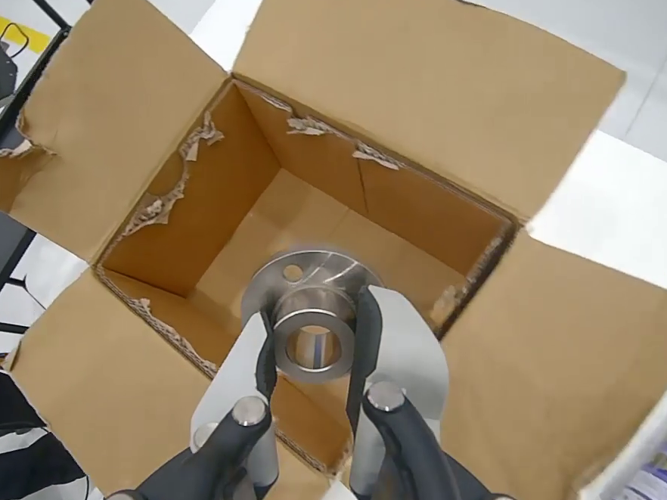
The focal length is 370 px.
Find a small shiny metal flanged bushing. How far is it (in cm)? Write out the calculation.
Pixel: (308, 291)
Endpoints: (282, 371), (327, 250)
Span in pixels = sqrt((327 - 282)^2 + (371 - 250)^2) = 129 px
Real span ≈ 4.5 cm
Depth = focal length * real span / span in pixels = 370 * 4.5 / 129 = 12.9 cm
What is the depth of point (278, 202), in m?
0.492
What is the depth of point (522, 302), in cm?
24.6
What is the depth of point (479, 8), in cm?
26.5
